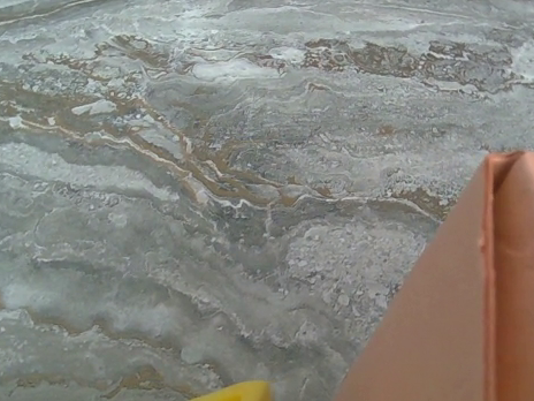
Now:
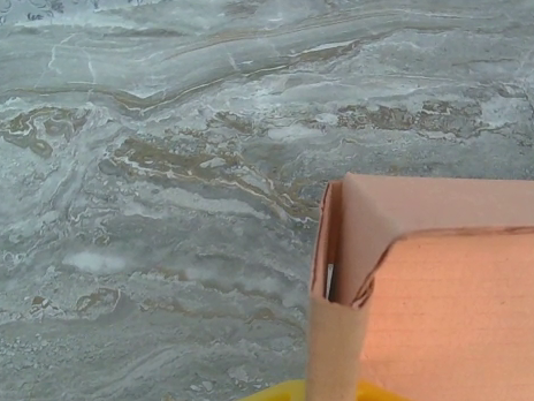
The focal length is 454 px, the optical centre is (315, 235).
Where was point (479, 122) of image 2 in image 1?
[509, 73]
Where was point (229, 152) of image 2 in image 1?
[125, 93]
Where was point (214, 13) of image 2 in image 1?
out of view
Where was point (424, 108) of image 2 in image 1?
[430, 50]
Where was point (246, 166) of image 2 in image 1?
[150, 115]
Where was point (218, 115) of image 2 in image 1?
[116, 40]
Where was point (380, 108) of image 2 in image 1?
[367, 46]
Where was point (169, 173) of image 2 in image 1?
[15, 120]
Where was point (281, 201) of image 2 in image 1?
[201, 171]
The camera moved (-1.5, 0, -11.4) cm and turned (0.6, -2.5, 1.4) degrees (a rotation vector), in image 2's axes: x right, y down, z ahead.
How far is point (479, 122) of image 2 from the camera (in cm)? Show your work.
Match in image 1: (509, 73)
Lens distortion: small
Corrected for the turn = (509, 73) rotated by (-0.6, 2.5, -1.4) degrees = (528, 70)
Shift in y = 70 - 122 = -52 px
Pixels from centre = 70 - 235 = -165 px
Depth = (focal length * move down - pixels from centre * move ahead) / shift = (454 * 0 - (-165) * (-11.4)) / (-52) = (0 - 1881) / (-52) = -1881 / (-52) = 36.2 cm
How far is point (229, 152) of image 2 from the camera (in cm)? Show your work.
Match in image 1: (125, 93)
Lens distortion: small
Corrected for the turn = (125, 93) rotated by (-0.6, 2.5, -1.4) degrees = (145, 105)
Shift in x = 145 - 229 = -84 px
Pixels from centre = 145 - 315 = -170 px
Depth = (focal length * move right - pixels from centre * move ahead) / shift = (454 * (-1.5) - (-170) * (-11.4)) / (-84) = (-681 - 1938) / (-84) = -2619 / (-84) = 31.2 cm
